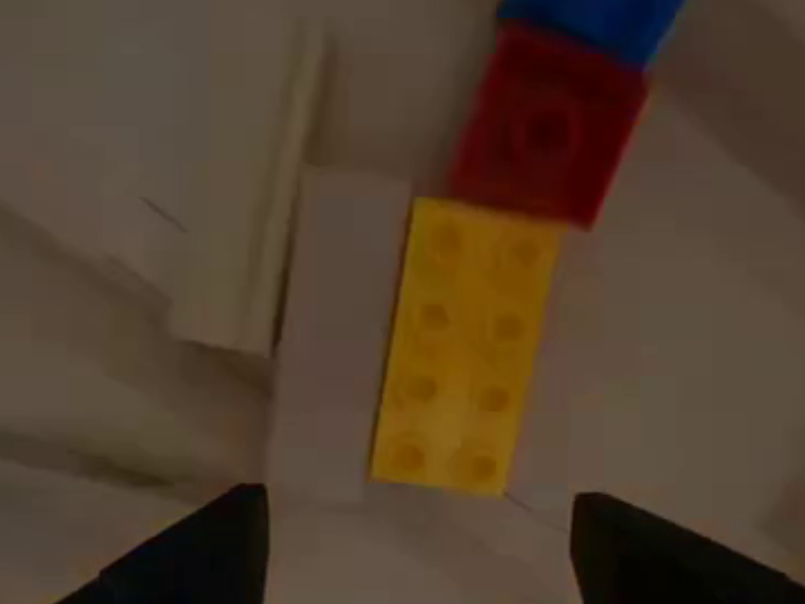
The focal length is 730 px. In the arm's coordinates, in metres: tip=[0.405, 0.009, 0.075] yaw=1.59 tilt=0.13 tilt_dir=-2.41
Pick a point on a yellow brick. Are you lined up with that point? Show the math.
Yellow brick: pixel (479, 260)
Where the gripper would land: (427, 405)
Gap right in the picture ≈ 0.011 m
Gap up in the picture ≈ 0.033 m
Picture right, in the arm's axes = (cos(yaw), sin(yaw)) = (cos(1.59), sin(1.59)) = (-0.019, 1.000)
Picture up, in the arm's axes = (-sin(yaw), cos(yaw)) = (-1.000, -0.019)
Move = gap right * picture right + gap up * picture up = 0.011 * (-0.019, 1.000) + 0.033 * (-1.000, -0.019) = (-0.033, 0.010) m
Goal = tip + move = (0.405, 0.009) + (-0.033, 0.010) = (0.372, 0.019) m
Distance to move = sqrt((-0.033)^2 + 0.010^2) = 0.034 m
Lined up (within 0.02 m)? 0.034 >= 0.02, so no
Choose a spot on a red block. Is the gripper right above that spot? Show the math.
Red block: pixel (560, 95)
Where the gripper would land: (427, 405)
Gap right in the picture ≈ 0.024 m
Gap up in the picture ≈ 0.066 m
Picture right, in the arm's axes = (cos(yaw), sin(yaw)) = (cos(1.59), sin(1.59)) = (-0.019, 1.000)
Picture up, in the arm's axes = (-sin(yaw), cos(yaw)) = (-1.000, -0.019)
Move = gap right * picture right + gap up * picture up = 0.024 * (-0.019, 1.000) + 0.066 * (-1.000, -0.019) = (-0.066, 0.023) m
Goal = tip + move = (0.405, 0.009) + (-0.066, 0.023) = (0.339, 0.032) m
Distance to move = sqrt((-0.066)^2 + 0.023^2) = 0.070 m
Lined up (within 0.02 m)? 0.070 >= 0.02, so no
